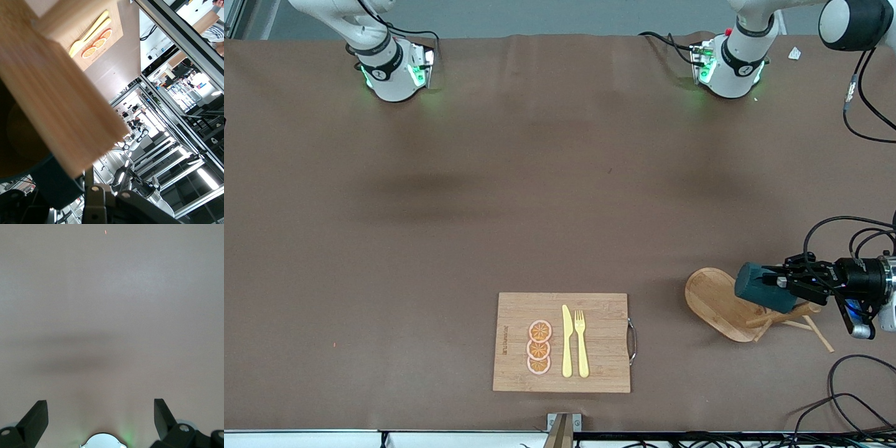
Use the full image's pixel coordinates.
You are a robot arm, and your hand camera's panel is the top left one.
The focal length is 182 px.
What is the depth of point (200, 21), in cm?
147.6
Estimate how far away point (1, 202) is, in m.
0.103
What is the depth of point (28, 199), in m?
0.113
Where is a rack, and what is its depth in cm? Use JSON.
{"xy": [52, 98], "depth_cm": 7.0}
